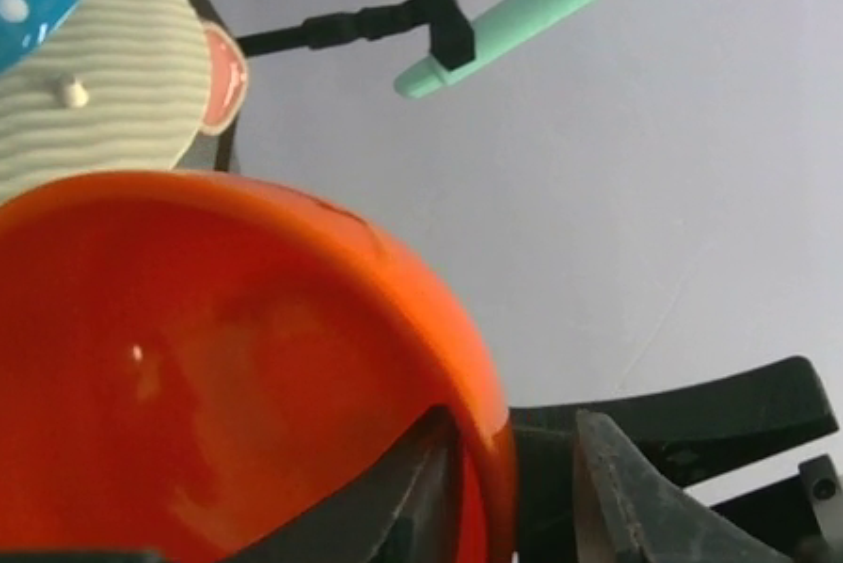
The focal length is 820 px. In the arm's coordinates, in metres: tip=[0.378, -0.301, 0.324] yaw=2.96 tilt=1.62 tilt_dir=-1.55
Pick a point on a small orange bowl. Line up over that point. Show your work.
Small orange bowl: pixel (190, 339)
Where the gripper would land: (76, 490)
Error right in the image: about -0.013 m (measured parallel to the ground, though from here the point appears right of the landing spot)
Error up in the image: about 0.026 m
Image right, in the arm's axes = (cos(yaw), sin(yaw)) = (cos(2.96), sin(2.96)) = (-0.984, 0.181)
Image up, in the arm's axes = (-sin(yaw), cos(yaw)) = (-0.181, -0.984)
Move = error right * image right + error up * image up = -0.013 * (-0.984, 0.181) + 0.026 * (-0.181, -0.984) = (0.008, -0.028) m
Goal = tip + move = (0.378, -0.301) + (0.008, -0.028) = (0.386, -0.329) m
Distance to move = sqrt(0.008^2 + (-0.028)^2) = 0.029 m
Lined up before the move (within 0.02 m)? 0.029 >= 0.02, so no
